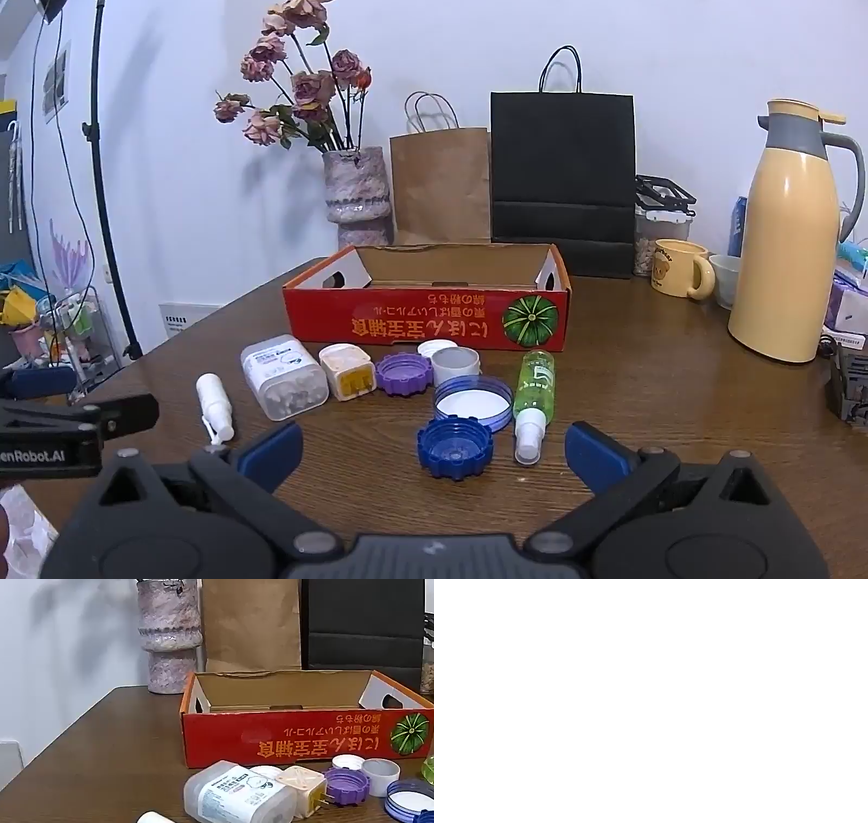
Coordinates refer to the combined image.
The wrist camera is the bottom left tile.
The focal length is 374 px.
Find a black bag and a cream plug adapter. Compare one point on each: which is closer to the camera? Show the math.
Black bag: at (363, 608), depth ≈ 68.8 cm
Cream plug adapter: at (303, 791), depth ≈ 33.9 cm
Comparison: 33.9 < 68.8
Closer: cream plug adapter
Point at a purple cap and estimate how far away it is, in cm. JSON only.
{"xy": [346, 786], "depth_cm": 37.3}
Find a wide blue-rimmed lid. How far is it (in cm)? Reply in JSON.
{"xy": [415, 801], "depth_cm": 36.0}
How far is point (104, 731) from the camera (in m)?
0.588
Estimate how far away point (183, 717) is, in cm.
42.8
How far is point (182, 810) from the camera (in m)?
0.372
